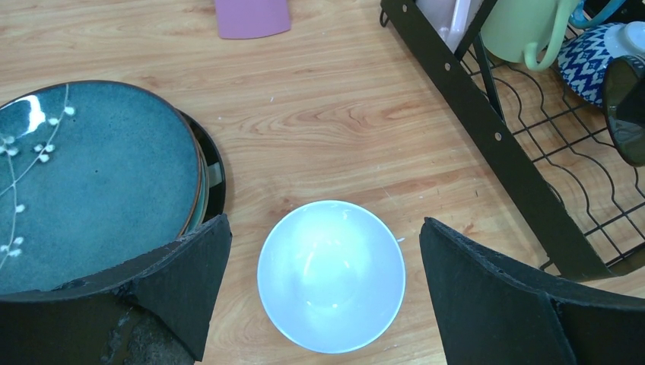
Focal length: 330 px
Suppose someone pokes the pale green mug at pixel [525, 24] so it slides left in the picture; does it go away from the centre or toward the centre of the frame?
a: toward the centre b: away from the centre
a
When adding a border on one side to centre the pale green mug at pixel [525, 24], which side is left without a border, right or left?
a: right b: left
b
